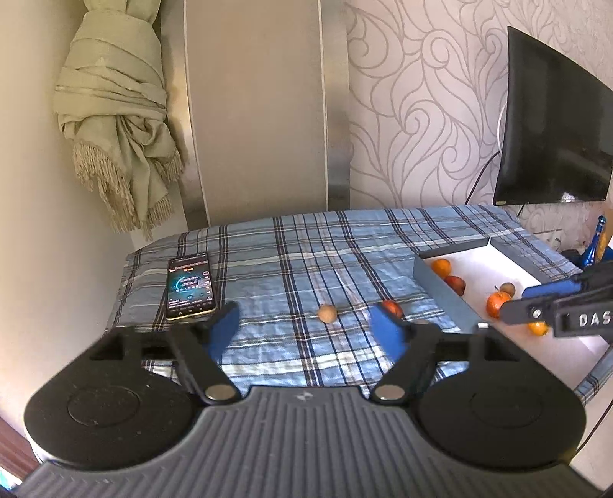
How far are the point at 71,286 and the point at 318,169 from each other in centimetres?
58.0

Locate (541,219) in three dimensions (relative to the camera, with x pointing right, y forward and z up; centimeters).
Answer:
(98.2, 89.1, 8.7)

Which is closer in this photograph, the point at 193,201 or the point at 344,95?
the point at 344,95

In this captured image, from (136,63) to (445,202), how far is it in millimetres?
867

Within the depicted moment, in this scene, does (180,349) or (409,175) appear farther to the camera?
(409,175)

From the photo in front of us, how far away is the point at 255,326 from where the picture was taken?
356mm

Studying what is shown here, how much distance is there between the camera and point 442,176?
29.63 inches

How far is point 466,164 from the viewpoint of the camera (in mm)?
742

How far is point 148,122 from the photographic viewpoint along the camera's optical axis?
464 mm

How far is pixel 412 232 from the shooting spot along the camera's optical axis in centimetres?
55.8

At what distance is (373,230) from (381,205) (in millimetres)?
238

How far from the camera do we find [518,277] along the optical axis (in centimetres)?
38.0

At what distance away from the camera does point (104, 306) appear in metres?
0.475

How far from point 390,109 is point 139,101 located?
1.881 ft

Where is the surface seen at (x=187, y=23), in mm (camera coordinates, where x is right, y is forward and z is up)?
(-252, 441, 465)

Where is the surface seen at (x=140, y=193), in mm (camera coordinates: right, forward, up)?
(-322, 488, 92)

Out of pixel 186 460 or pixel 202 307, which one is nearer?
pixel 186 460

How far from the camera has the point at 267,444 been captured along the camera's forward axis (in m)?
0.042

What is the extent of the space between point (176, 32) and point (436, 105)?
663mm

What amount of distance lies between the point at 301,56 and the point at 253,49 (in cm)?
10.3

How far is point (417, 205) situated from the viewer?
788mm

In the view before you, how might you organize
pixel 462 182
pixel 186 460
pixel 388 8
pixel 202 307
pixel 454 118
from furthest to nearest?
pixel 462 182 → pixel 454 118 → pixel 388 8 → pixel 202 307 → pixel 186 460

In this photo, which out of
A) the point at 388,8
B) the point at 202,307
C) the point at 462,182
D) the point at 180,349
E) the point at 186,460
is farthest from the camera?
the point at 462,182
